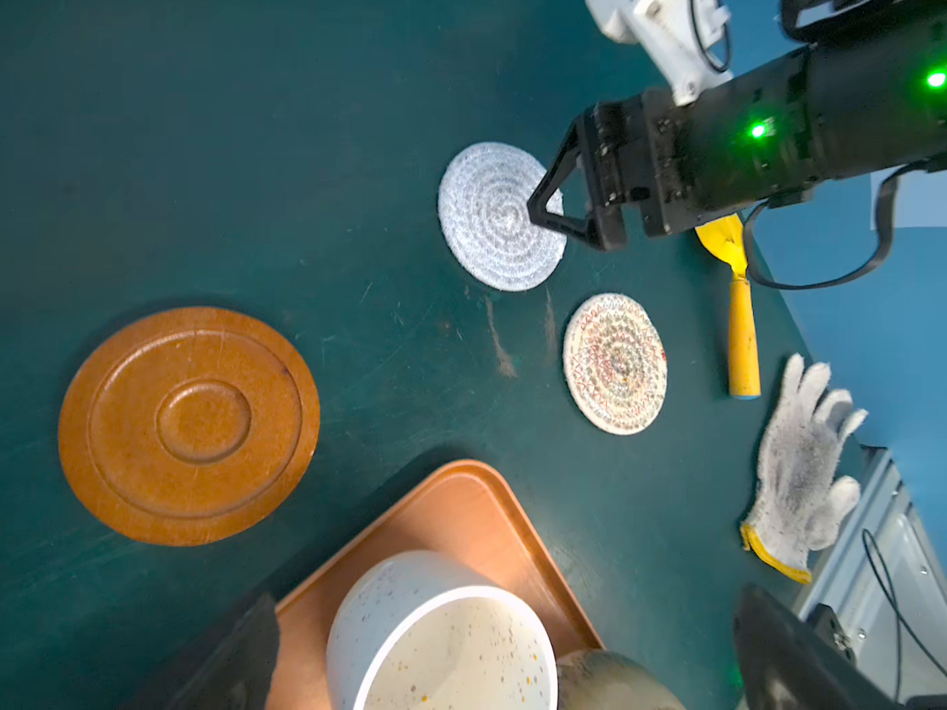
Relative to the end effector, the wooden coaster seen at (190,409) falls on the left.
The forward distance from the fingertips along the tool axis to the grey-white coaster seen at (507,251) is 25.7 centimetres.
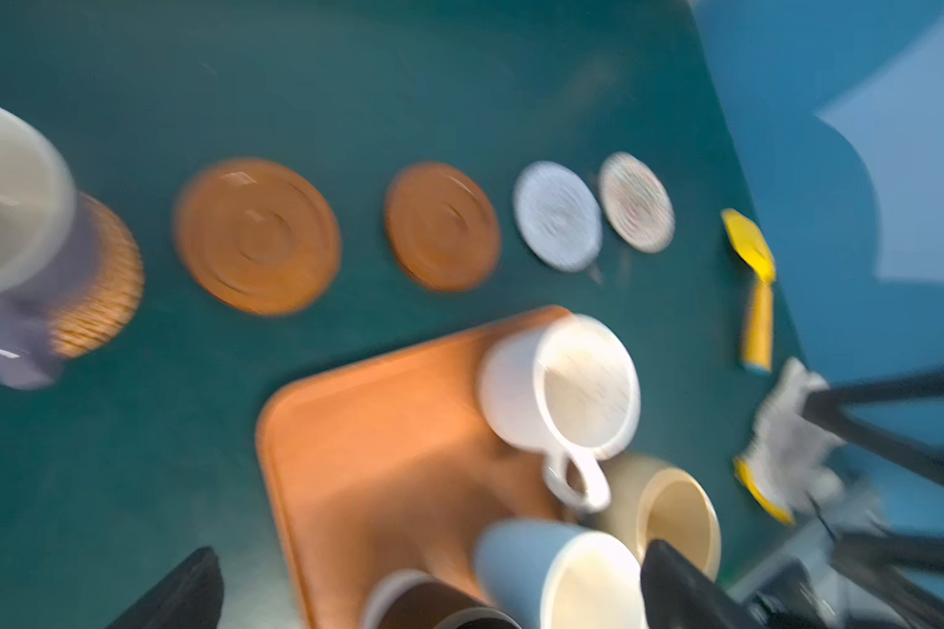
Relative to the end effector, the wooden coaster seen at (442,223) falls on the right.
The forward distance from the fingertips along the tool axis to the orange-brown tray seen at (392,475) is 17.3 centimetres.
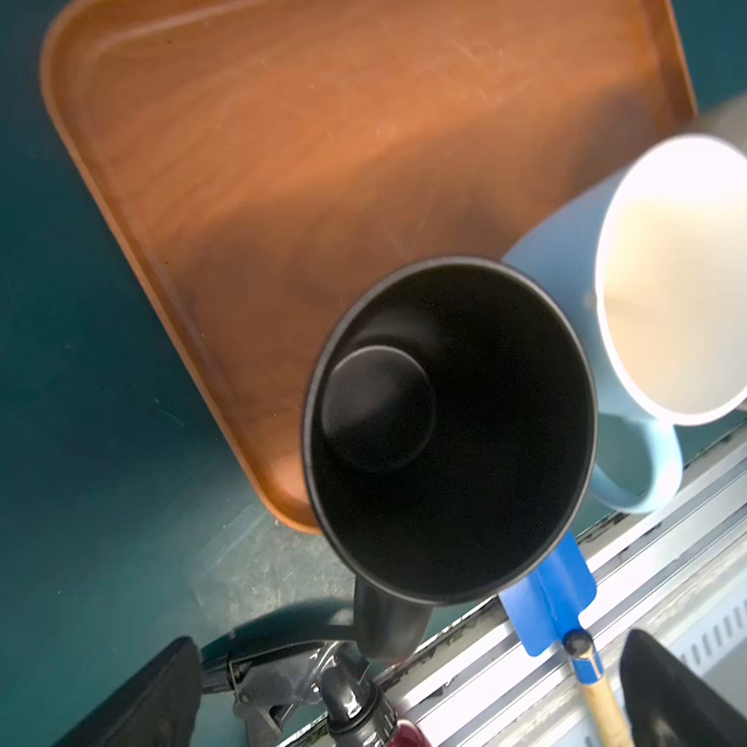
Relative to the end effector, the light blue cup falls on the right.
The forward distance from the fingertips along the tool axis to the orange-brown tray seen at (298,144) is 15.3 centimetres.
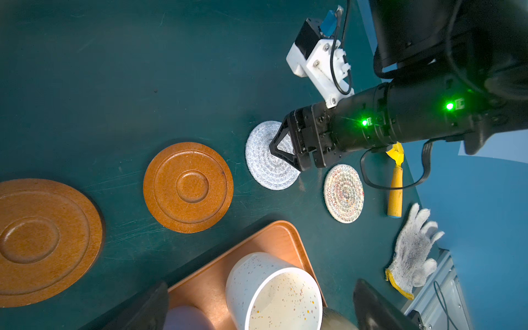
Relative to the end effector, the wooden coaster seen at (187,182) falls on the left.
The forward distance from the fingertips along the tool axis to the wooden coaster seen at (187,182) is 15.0 centimetres.
